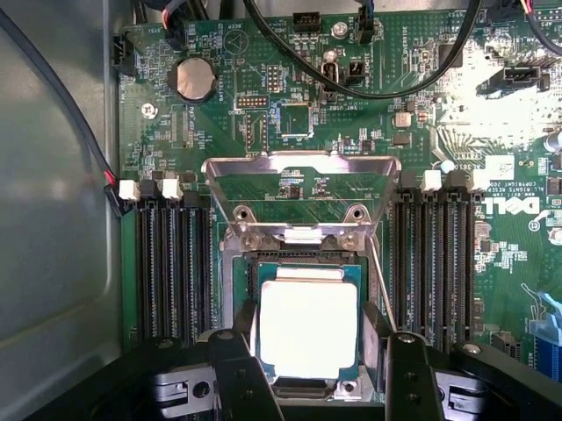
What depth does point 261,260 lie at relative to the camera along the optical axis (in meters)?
0.165

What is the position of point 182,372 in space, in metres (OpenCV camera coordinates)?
(-0.026, 0.042, 0.091)

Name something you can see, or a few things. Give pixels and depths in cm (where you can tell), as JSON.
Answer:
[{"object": "cpu", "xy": [307, 323], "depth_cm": 13.6}, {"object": "metal retention plate", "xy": [298, 160]}, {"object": "black-framed socket", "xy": [254, 274], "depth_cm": 16.5}]

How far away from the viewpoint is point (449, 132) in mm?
162

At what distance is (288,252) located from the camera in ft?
0.539

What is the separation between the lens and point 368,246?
164 millimetres

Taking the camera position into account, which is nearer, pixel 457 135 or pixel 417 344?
pixel 417 344

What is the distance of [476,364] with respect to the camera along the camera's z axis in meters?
0.090

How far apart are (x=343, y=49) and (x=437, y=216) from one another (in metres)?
0.091

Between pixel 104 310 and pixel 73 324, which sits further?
pixel 104 310

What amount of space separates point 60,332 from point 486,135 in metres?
0.205

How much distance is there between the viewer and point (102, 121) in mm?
165

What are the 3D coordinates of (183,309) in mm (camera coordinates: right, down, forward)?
(-48, 47, 172)

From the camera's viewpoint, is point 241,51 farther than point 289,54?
Yes

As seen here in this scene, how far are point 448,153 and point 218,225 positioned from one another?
116 millimetres

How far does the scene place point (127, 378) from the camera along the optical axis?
3.29 inches

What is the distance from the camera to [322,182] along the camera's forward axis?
6.59 inches

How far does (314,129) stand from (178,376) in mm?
122
